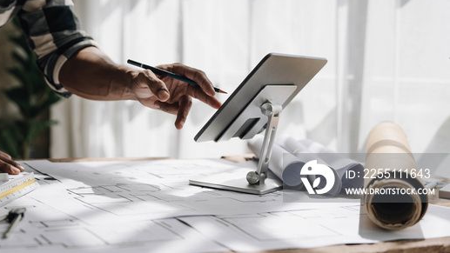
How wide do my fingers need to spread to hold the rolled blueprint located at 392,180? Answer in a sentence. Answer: A grasp on the rolled blueprint located at 392,180 requires a jaw opening of about 0.08 metres.
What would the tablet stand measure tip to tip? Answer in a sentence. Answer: The object referred to as the tablet stand is roughly 0.20 metres long.
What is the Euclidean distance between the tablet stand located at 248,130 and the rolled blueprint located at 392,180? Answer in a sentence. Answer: Between the tablet stand located at 248,130 and the rolled blueprint located at 392,180, the distance is 0.39 metres.
